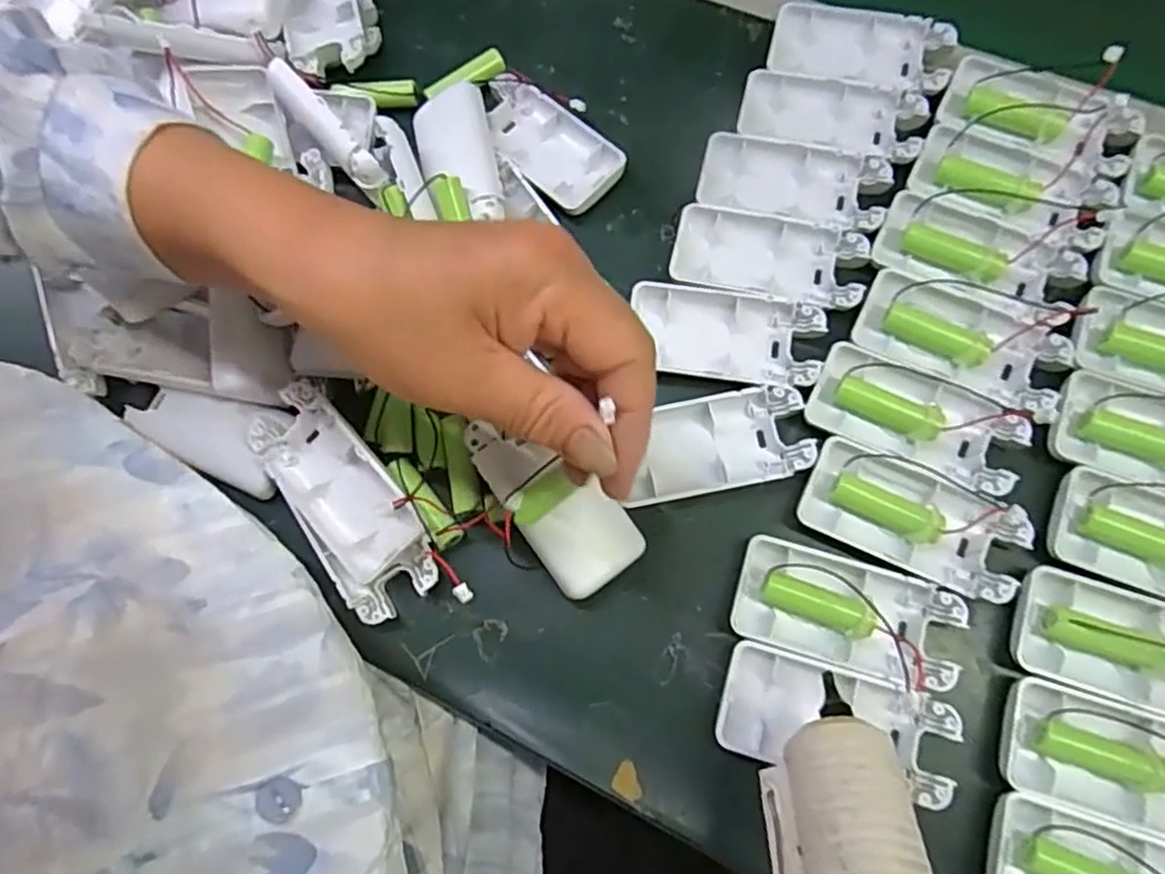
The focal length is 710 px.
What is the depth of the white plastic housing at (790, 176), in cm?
37.4
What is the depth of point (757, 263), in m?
0.357
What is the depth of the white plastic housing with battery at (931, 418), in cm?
33.4
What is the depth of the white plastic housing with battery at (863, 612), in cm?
31.3
